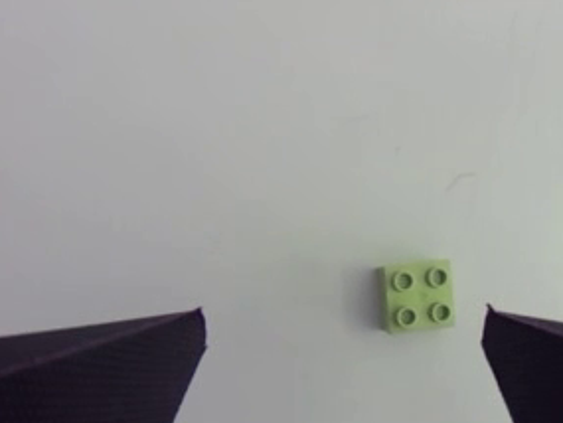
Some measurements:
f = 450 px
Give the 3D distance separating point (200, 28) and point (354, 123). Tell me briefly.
Estimated: 10.4 centimeters.
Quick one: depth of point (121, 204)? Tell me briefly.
22.5 centimeters.
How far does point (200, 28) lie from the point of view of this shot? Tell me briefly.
About 23.8 centimeters.
